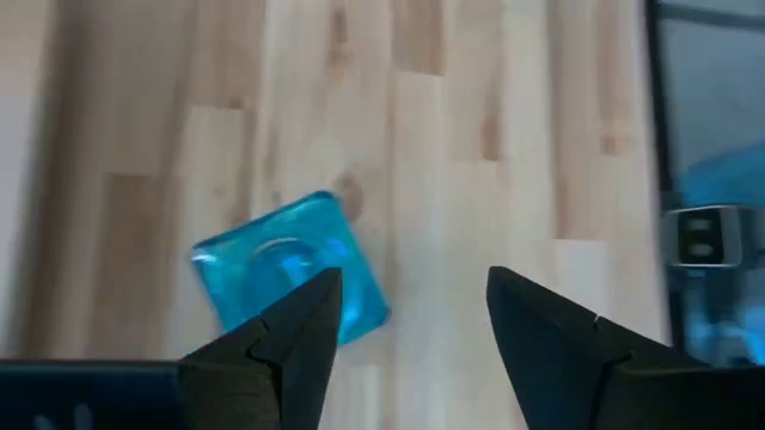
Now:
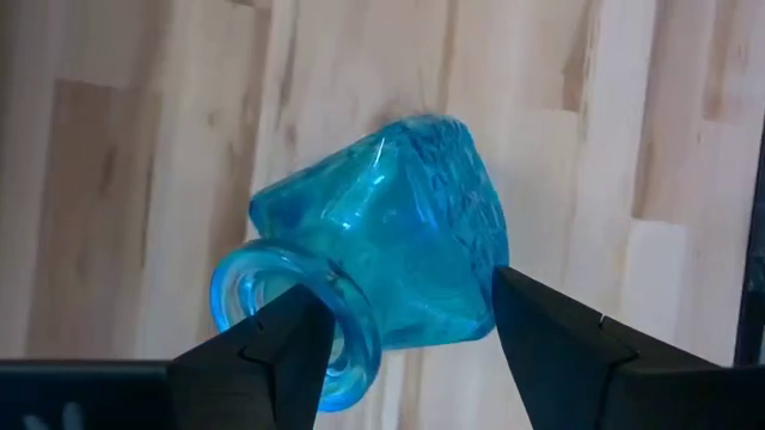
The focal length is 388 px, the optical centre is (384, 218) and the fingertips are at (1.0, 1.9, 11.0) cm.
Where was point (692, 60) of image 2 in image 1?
[584, 113]
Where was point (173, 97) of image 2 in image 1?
[189, 178]
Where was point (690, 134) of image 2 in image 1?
[592, 167]
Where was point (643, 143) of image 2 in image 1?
[555, 179]
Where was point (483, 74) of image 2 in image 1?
[419, 140]
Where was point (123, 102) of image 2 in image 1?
[154, 184]
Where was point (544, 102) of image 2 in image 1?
[469, 156]
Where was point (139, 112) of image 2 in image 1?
[164, 191]
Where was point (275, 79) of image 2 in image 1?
[262, 160]
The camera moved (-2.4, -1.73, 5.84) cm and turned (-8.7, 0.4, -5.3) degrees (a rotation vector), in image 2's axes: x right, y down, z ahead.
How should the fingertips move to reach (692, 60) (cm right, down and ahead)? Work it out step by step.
Match in image 1: (584, 113)
Lens distortion: small
Corrected for the turn = (584, 113) rotated by (8.7, -0.4, 5.3) degrees = (603, 67)
Disparity in x = 603 - 692 = -89 px
Pixels from centre = 603 - 384 = 219 px
Depth = (focal length * move right - pixels from centre * move ahead) / disparity = (388 * (-2.4) - 219 * 5.84) / (-89) = (-931.2 - 1278.96) / (-89) = -2210.16 / (-89) = 24.8 cm
Right of the camera ~ 20.0 cm
Down from the camera ~ -10.2 cm
From the fingertips = (right, down, depth) - fingertips = (20.0, -10.2, 24.8) - (1.0, 1.9, 11.0) = (19.0, -12.1, 13.8) cm
Between the fingers? no
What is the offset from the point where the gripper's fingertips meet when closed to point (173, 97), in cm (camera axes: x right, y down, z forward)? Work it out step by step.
Match in image 1: (189, 178)
Lens distortion: small, but the shift is too small to rely on once the turn is undone
Estimated depth ~ 17.9 cm
Right of the camera = (x - centre x) * depth / focal length = (173 - 384) * 17.9 / 388 = -9.7 cm
Down from the camera = (y - centre y) * depth / focal length = (97 - 218) * 17.9 / 388 = -5.6 cm
From the fingertips = (right, down, depth) - fingertips = (-9.7, -5.6, 17.9) - (1.0, 1.9, 11.0) = (-10.7, -7.5, 6.9) cm
Between the fingers? no
